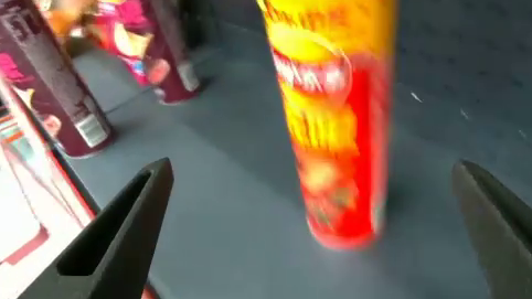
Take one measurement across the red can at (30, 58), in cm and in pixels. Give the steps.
Physical size ≈ 6.2 cm
Edges: (6, 79), (55, 38)
Size in pixels = √((55 - 6)² + (79 - 38)²) = 64 px
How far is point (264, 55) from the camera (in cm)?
49.2
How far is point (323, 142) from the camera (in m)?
0.21
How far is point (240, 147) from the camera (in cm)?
39.5
